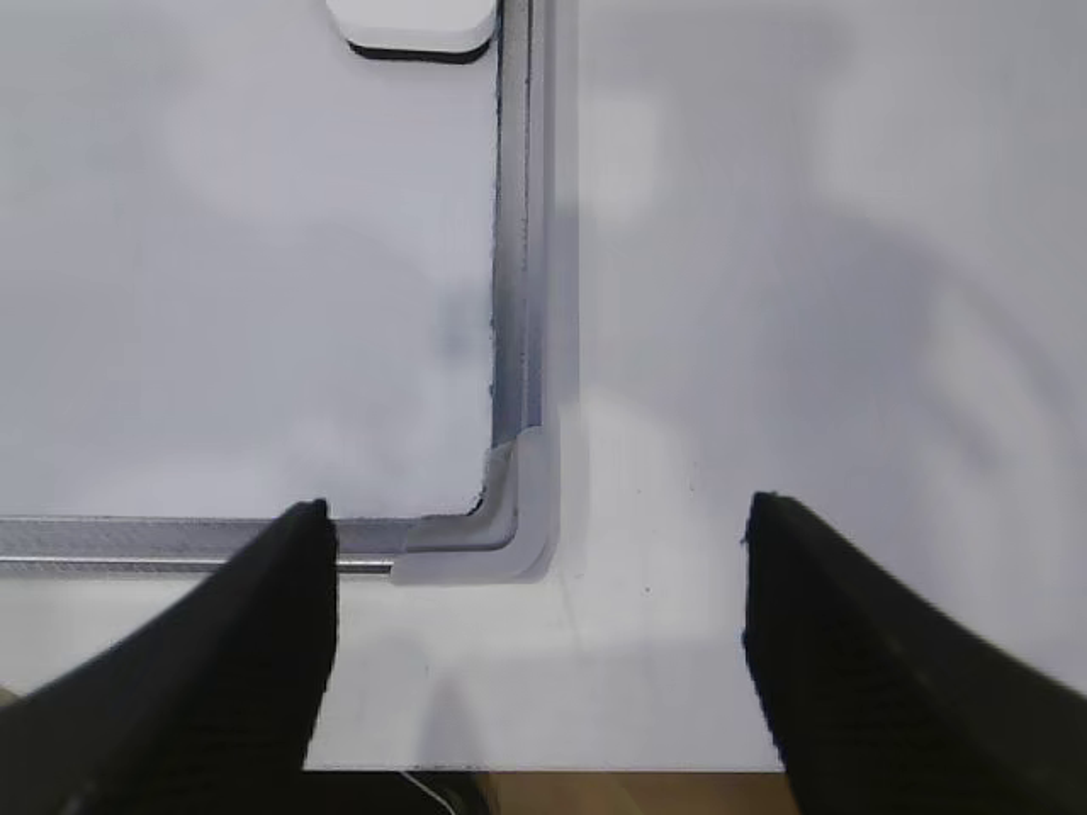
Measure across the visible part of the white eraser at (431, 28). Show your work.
Actual span: about 5.4 cm
Edge pixels: (338, 28), (493, 28)
Span in the image = 493 - 338 = 155 px
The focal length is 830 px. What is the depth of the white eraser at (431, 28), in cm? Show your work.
Depth = focal length * actual span / span in the image = 830 * 5.4 / 155 = 28.9 cm
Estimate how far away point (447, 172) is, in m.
0.305
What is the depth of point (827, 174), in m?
0.318
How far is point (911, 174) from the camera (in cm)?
31.9
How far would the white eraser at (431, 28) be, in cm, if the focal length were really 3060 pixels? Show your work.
Depth = focal length * actual span / span in the image = 3060 * 5.4 / 155 = 106.6 cm
